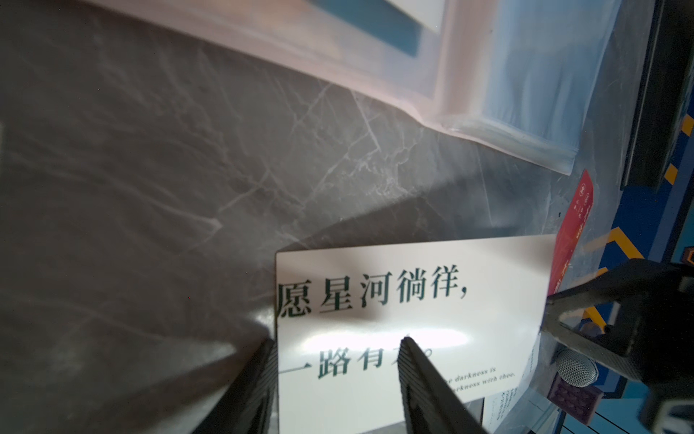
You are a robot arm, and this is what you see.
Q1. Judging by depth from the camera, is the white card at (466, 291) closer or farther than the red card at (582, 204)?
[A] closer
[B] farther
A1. [A] closer

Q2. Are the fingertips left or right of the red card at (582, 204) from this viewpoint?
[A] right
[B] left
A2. [B] left

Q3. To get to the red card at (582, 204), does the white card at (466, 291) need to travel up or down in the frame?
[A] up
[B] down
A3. [A] up

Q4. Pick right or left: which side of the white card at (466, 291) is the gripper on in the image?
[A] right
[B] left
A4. [B] left

